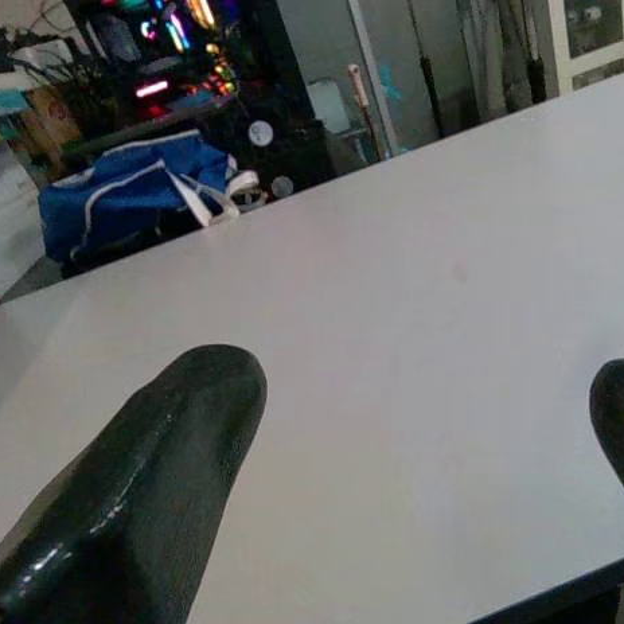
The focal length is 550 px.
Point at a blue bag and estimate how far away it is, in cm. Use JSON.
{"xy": [140, 182], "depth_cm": 80.1}
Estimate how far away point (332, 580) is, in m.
0.232
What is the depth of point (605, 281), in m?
0.371
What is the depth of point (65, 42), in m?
1.138
